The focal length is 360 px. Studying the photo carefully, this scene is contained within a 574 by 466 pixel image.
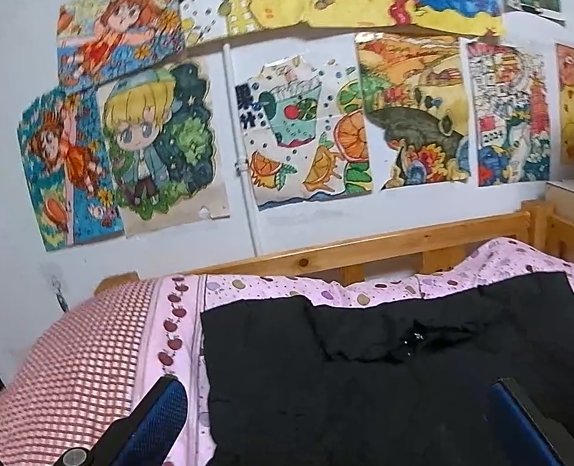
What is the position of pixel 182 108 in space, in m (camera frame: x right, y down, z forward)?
(-0.223, -0.262, 0.705)

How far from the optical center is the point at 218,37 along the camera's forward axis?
656 mm

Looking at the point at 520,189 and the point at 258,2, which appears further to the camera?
the point at 520,189

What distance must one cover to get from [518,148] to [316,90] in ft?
1.748

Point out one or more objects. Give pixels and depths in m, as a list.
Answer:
- wooden headboard rail (400, 246): 0.757 m
- black garment (388, 433): 0.268 m

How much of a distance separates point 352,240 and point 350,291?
238 millimetres

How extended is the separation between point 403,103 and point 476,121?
192mm

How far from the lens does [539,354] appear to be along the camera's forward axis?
0.321 meters

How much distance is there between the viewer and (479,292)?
464 mm

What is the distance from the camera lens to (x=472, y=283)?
1.767ft

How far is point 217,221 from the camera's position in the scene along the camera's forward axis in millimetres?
782

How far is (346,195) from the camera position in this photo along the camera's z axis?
0.784m

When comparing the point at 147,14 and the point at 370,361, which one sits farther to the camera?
the point at 147,14

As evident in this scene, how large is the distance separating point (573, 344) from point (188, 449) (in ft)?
1.483

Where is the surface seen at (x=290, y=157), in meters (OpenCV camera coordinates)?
(0.006, -0.160, 0.753)

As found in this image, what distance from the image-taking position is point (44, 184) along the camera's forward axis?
2.364 ft

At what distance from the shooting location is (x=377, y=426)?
0.280 metres

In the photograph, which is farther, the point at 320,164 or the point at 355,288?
the point at 320,164
